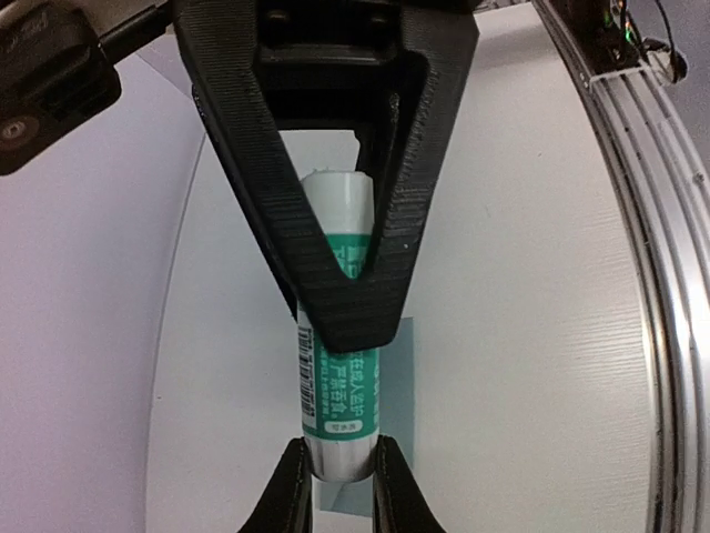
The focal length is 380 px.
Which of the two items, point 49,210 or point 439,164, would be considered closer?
point 439,164

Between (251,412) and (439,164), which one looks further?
(251,412)

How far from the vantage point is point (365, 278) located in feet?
0.25

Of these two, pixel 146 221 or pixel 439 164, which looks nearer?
pixel 439 164

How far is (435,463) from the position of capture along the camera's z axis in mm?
330

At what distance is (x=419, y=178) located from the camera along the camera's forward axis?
76 mm

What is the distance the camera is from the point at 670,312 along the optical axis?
0.849 ft

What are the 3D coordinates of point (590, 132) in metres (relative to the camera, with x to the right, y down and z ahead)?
(0.290, -0.150, 0.363)

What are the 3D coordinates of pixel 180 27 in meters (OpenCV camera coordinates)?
(-0.030, -0.043, 0.056)

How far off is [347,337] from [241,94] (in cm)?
5.1

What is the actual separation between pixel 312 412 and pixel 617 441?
33.3 centimetres

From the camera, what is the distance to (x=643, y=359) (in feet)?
0.87

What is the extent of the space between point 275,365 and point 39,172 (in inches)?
19.59

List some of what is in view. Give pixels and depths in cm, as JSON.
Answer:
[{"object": "stick", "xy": [342, 394], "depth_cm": 8.0}]

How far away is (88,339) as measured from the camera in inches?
20.27

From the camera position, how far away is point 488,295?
36.8 centimetres

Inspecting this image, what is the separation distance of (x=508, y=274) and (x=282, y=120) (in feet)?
1.07

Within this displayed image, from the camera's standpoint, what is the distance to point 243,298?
0.54m
